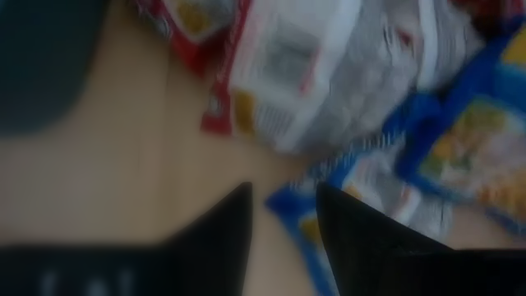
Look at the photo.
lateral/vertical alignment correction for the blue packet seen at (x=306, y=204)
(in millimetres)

8 mm to the right, 8 mm down

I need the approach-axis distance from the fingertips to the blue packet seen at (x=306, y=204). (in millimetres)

8 mm

